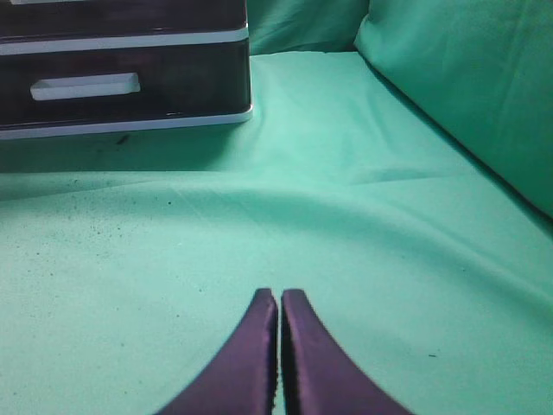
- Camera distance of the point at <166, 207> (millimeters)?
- 361mm
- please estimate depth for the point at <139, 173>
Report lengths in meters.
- 0.404m
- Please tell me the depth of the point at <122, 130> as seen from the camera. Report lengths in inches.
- 19.0in
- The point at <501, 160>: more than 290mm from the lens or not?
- yes
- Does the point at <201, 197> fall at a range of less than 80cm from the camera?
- yes
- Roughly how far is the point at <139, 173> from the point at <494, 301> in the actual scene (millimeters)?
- 313mm
